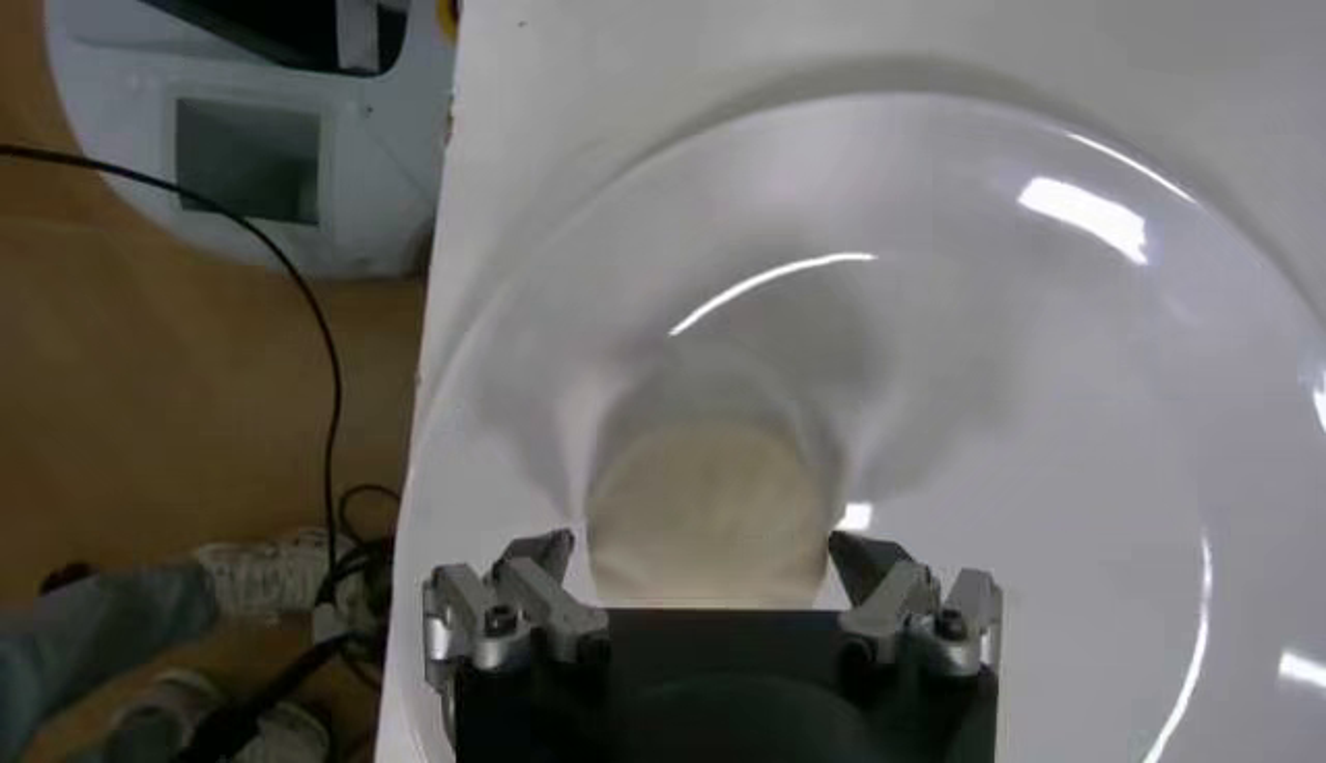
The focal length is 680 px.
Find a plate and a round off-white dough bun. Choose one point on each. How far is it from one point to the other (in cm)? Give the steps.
Plate: at (1039, 345), depth ≈ 23.0 cm
Round off-white dough bun: at (707, 513), depth ≈ 21.9 cm
Gap across the image ≈ 12.6 cm
Depth gap = 23.0 - 21.9 = 1.1 cm
Straight-line distance = √(gap across the image² + depth gap²) = √(12.6² + 1.1²) = 12.6 cm
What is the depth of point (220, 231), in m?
0.786
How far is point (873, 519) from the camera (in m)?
0.240
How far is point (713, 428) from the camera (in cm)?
21.8
